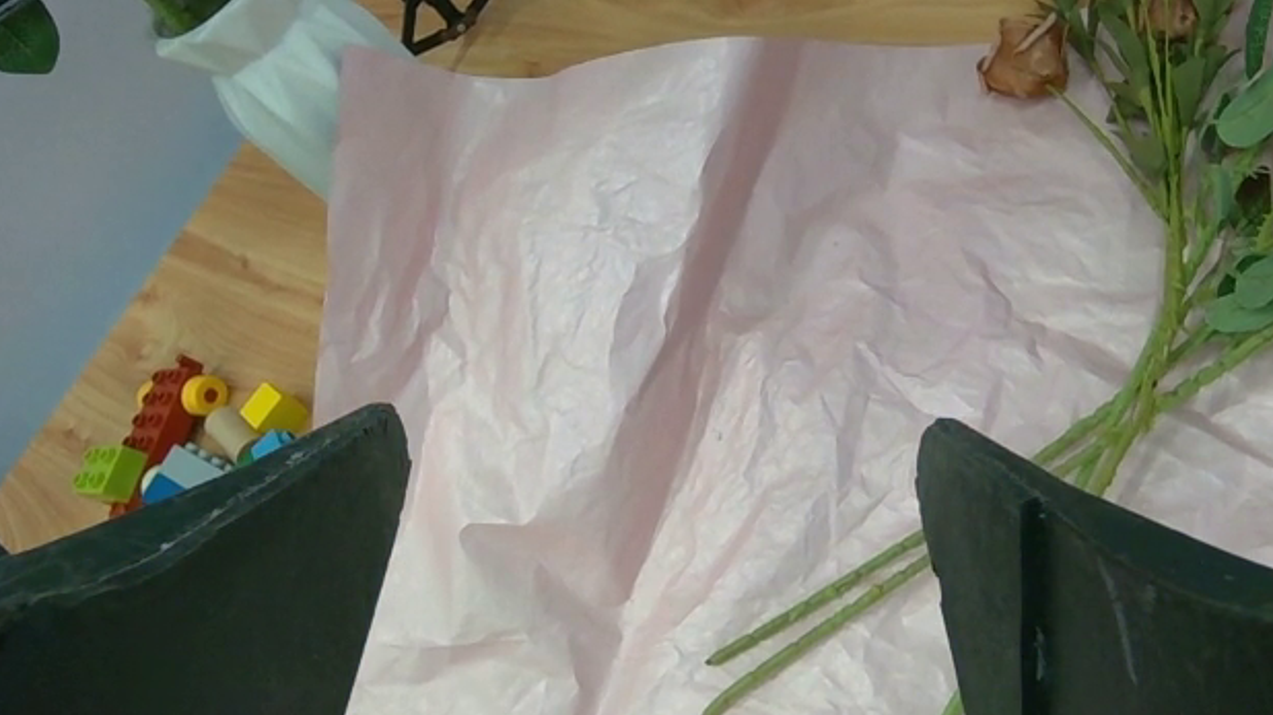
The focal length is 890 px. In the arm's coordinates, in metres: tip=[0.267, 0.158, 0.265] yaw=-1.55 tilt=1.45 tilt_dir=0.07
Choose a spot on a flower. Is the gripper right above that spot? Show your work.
Flower: pixel (1020, 69)
Going straight down, the gripper lands at: (933, 683)
Gap right in the picture ≈ 0.088 m
Gap up in the picture ≈ 0.272 m
Picture right, in the arm's axes = (cos(yaw), sin(yaw)) = (cos(-1.55), sin(-1.55)) = (0.021, -1.000)
Picture up, in the arm's axes = (-sin(yaw), cos(yaw)) = (1.000, 0.021)
Move = gap right × picture right + gap up × picture up = 0.088 × (0.021, -1.000) + 0.272 × (1.000, 0.021) = (0.274, -0.082) m
New position = tip + move = (0.267, 0.158) + (0.274, -0.082) = (0.541, 0.076) m
Distance to move = √(0.274² + (-0.082)²) = 0.286 m
Lined up (within 0.02 m)? 0.286 ≥ 0.02, so no
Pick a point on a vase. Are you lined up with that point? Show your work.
Vase: pixel (268, 46)
Going straight down, the gripper lands at: (933, 683)
Gap right in the picture ≈ -0.195 m
Gap up in the picture ≈ 0.221 m
Picture right, in the arm's axes = (cos(yaw), sin(yaw)) = (cos(-1.55), sin(-1.55)) = (0.021, -1.000)
Picture up, in the arm's axes = (-sin(yaw), cos(yaw)) = (1.000, 0.021)
Move = gap right × picture right + gap up × picture up = -0.195 × (0.021, -1.000) + 0.221 × (1.000, 0.021) = (0.217, 0.200) m
New position = tip + move = (0.267, 0.158) + (0.217, 0.200) = (0.484, 0.358) m
Distance to move = √(0.217² + 0.200²) = 0.295 m
Lined up (within 0.02 m)? 0.295 ≥ 0.02, so no
